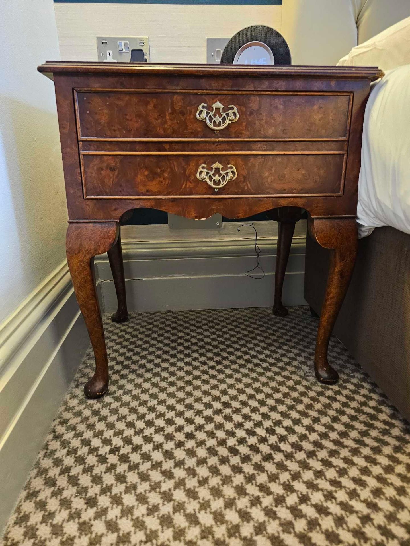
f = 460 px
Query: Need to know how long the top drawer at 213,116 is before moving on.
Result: 43.3 centimeters
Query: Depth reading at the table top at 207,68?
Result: 70.1 centimeters
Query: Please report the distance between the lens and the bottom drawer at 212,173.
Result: 74.9 centimeters
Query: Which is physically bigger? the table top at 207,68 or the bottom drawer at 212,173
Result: the table top
